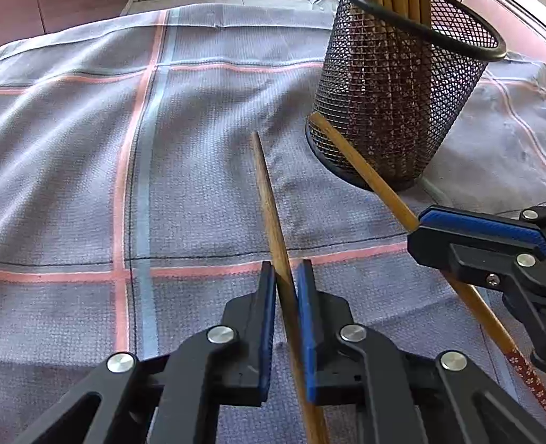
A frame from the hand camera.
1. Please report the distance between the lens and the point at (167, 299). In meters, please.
0.131 m.
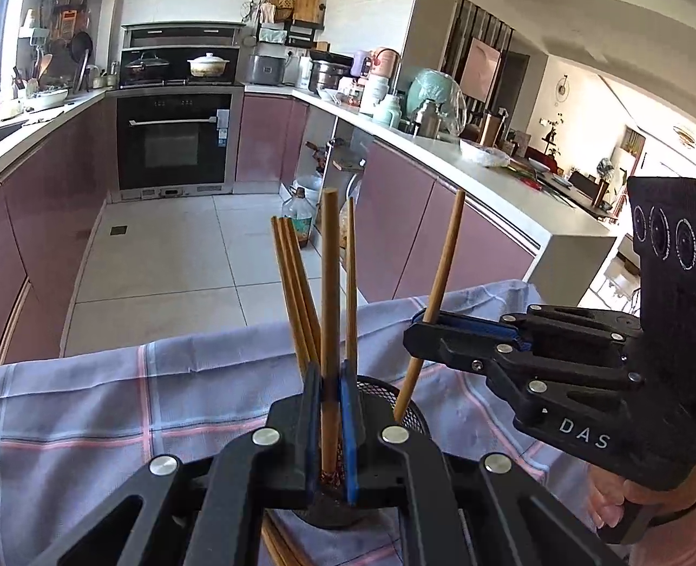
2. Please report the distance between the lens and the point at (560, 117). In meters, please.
3.620 m.
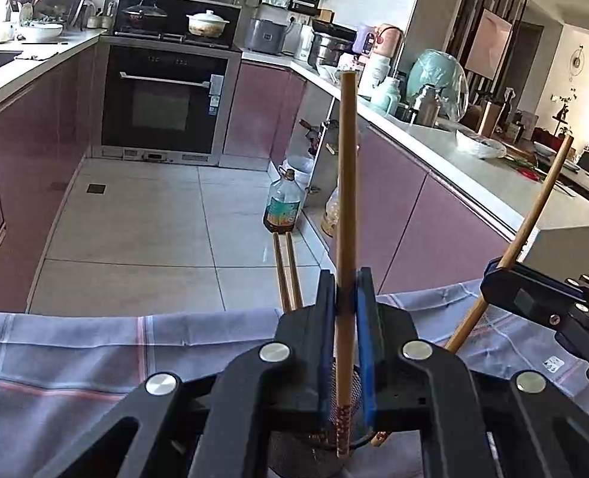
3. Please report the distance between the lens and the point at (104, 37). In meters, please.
1.725 m.
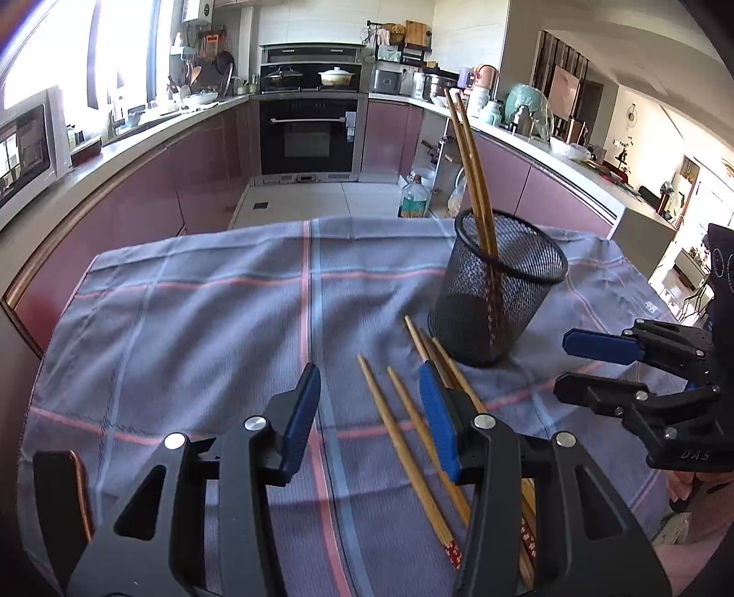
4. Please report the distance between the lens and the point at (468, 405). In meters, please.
0.087 m.
